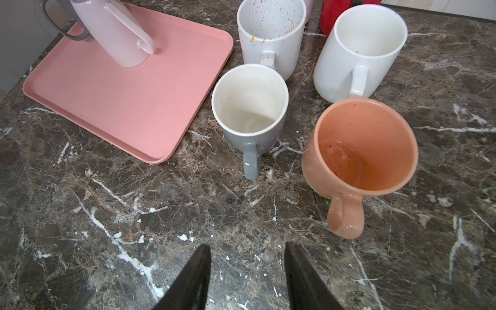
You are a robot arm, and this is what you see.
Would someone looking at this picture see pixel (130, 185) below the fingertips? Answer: no
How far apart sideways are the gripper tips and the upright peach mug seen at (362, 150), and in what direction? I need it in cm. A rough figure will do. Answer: 15 cm to the right
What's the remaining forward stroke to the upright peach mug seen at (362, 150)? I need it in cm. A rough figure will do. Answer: 14 cm
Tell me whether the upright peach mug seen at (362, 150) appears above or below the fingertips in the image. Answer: above
